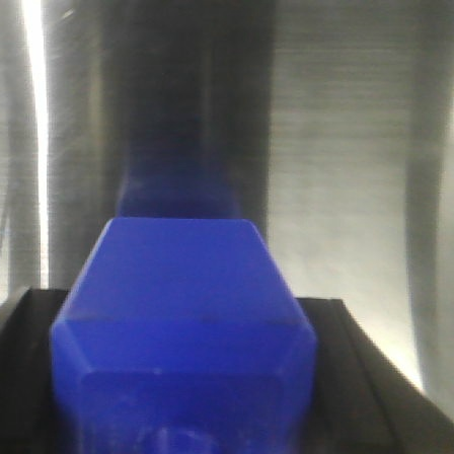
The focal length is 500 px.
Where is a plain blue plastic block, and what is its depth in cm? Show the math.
Location: (183, 339)
Edge pixels: (52, 352), (314, 352)
Apparent size = 314 − 52 = 262 px
Real size ≈ 4.2 cm
Depth = focal length × real size / apparent size = 500 × 4.2 / 262 = 8.0 cm
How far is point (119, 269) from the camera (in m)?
0.098
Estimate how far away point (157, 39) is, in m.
0.139
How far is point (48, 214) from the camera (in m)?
0.150
